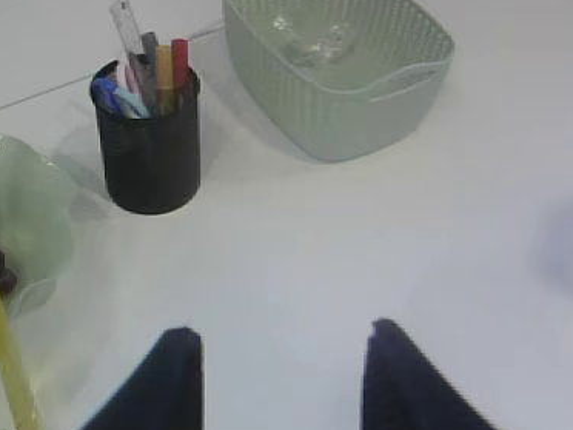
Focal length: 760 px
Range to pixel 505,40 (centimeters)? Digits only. 81.1
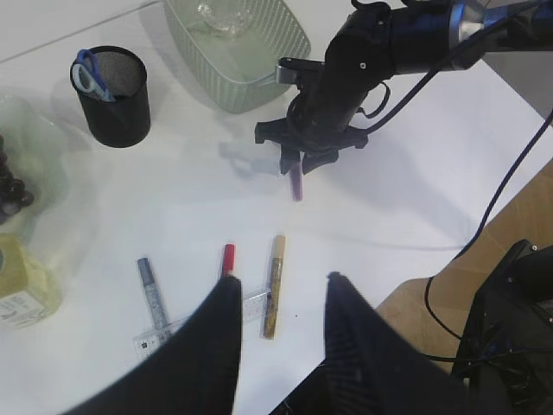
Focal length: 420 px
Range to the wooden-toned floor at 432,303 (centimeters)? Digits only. 147.5
